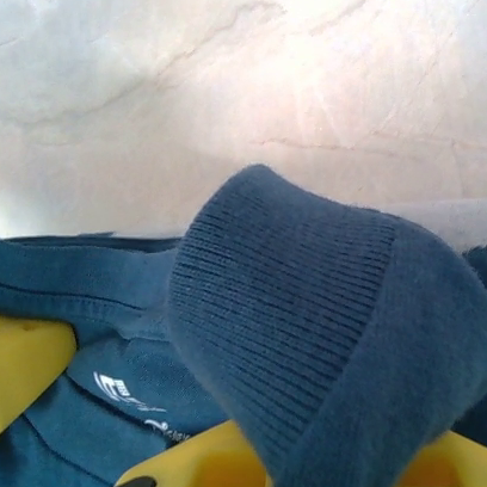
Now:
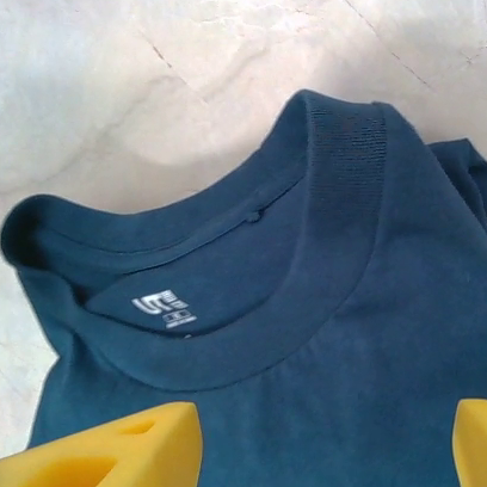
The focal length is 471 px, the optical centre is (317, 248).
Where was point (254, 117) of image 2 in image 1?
[375, 58]
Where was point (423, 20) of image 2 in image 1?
out of view
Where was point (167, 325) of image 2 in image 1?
moved
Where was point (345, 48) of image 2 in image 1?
out of view
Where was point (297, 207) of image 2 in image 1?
moved
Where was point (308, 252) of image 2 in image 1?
moved
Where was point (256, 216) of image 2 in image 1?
moved
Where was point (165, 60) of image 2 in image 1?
out of view
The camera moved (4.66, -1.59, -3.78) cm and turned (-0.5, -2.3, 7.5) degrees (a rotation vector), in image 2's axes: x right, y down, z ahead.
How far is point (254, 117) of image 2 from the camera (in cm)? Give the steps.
In image 1: (375, 58)
Lens distortion: small
Corrected for the turn = (375, 58) rotated by (0.5, 2.3, -7.5) degrees = (369, 45)
Disparity in x = 369 - 254 = 115 px
Pixels from centre = 369 - 317 = 52 px
Depth = (focal length * move right - pixels from centre * move ahead) / disparity = (471 * 4.66 - 52 * (-3.78)) / 115 = (2194.86 - (-196.56)) / 115 = 2391.42 / 115 = 20.8 cm
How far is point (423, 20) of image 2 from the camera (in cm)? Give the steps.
In image 1: out of view, so can't triangulate
Depth: about 16.9 cm
